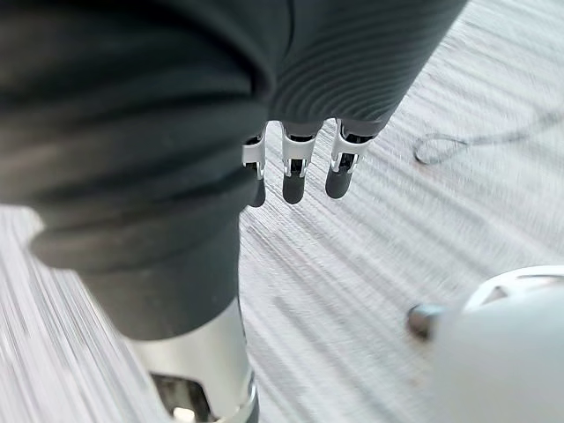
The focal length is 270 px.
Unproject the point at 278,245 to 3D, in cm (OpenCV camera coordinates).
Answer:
(0.6, 4.9, 58.3)

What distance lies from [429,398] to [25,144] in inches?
21.81

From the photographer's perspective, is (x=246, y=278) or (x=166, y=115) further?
(x=246, y=278)

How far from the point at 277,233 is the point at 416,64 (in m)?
0.519

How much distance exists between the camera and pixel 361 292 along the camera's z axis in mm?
498

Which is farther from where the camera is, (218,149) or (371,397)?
(371,397)

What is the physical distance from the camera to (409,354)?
0.446 meters

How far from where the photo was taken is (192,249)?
0.063m

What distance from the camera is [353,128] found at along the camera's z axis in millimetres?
121

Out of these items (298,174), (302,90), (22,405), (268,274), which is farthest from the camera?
(22,405)

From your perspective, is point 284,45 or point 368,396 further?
point 368,396

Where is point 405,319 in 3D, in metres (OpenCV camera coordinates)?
(0.224, 0.166, 0.460)

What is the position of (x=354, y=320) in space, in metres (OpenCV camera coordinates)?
(0.146, 0.179, 0.490)

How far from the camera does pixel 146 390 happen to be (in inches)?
24.61

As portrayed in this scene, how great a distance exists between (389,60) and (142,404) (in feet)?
2.626

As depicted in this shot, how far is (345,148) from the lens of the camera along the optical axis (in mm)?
144

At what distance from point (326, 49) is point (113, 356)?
84.4 centimetres

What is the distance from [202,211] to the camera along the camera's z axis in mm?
61

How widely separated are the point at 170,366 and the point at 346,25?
0.095 meters

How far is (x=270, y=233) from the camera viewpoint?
59.5 centimetres

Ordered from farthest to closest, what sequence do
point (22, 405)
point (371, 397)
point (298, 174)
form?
point (22, 405)
point (371, 397)
point (298, 174)

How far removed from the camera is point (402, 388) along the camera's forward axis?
1.439 ft
